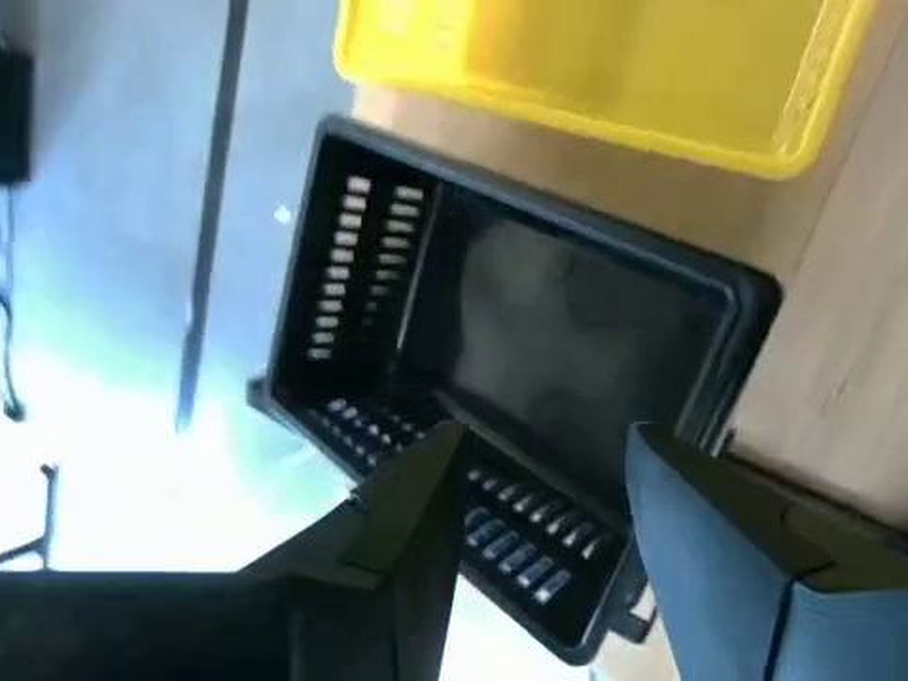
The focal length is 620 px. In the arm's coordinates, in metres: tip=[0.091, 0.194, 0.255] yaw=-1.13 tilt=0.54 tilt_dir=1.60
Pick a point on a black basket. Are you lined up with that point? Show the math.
Black basket: at (490, 311)
Spot straight below the gripper: (754, 319)
Offset right in the picture: about -0.083 m
Offset up in the picture: about 0.013 m
Picture right, in the arm's axes = (cos(yaw), sin(yaw)) = (cos(-1.13), sin(-1.13)) = (0.427, -0.904)
Picture up, in the arm's axes = (-sin(yaw), cos(yaw)) = (0.904, 0.427)
Move = offset right * picture right + offset up * picture up = -0.083 * (0.427, -0.904) + 0.013 * (0.904, 0.427) = (-0.024, 0.081) m
Goal = tip + move = (0.091, 0.194) + (-0.024, 0.081) = (0.067, 0.275) m
Length of the move = sqrt((-0.024)^2 + 0.081^2) = 0.084 m
Lined up (within 0.02 m)? 0.084 >= 0.02, so no
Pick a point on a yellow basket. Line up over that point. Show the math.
Yellow basket: at (700, 82)
Spot straight below the gripper: (754, 319)
Offset right in the picture: about -0.004 m
Offset up in the picture: about 0.095 m
Picture right, in the arm's axes = (cos(yaw), sin(yaw)) = (cos(-1.13), sin(-1.13)) = (0.427, -0.904)
Picture up, in the arm's axes = (-sin(yaw), cos(yaw)) = (0.904, 0.427)
Move = offset right * picture right + offset up * picture up = -0.004 * (0.427, -0.904) + 0.095 * (0.904, 0.427) = (0.084, 0.044) m
Goal = tip + move = (0.091, 0.194) + (0.084, 0.044) = (0.175, 0.238) m
Length of the move = sqrt(0.084^2 + 0.044^2) = 0.095 m
Lined up before the move (within 0.02 m)? 0.095 >= 0.02, so no
